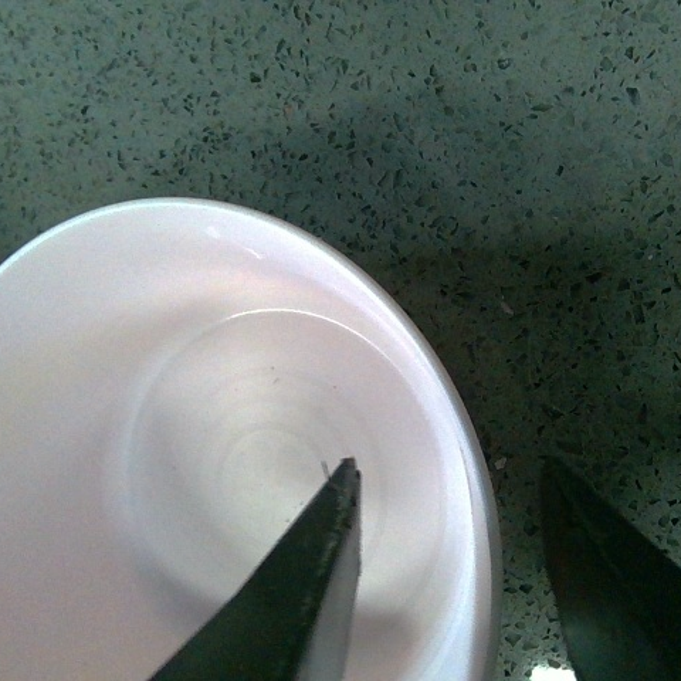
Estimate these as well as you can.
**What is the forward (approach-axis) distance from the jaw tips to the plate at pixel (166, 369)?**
Approximately 4.0 cm

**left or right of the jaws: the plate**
Left

